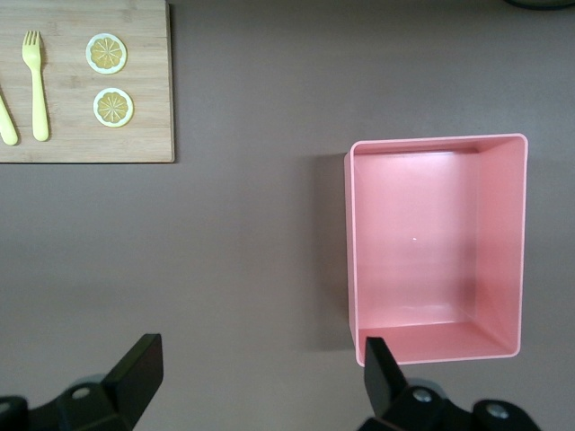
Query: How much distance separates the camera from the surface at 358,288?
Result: That's 59.1 centimeters.
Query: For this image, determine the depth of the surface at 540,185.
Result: It's about 57.5 centimeters away.
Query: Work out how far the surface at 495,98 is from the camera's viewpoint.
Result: Close to 55.6 centimeters.
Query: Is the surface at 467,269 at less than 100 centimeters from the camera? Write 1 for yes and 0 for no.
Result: 1
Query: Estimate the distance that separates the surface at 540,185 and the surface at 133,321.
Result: Just about 72.1 centimeters.
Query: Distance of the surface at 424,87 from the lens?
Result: The surface at 424,87 sits about 55.1 centimeters away.
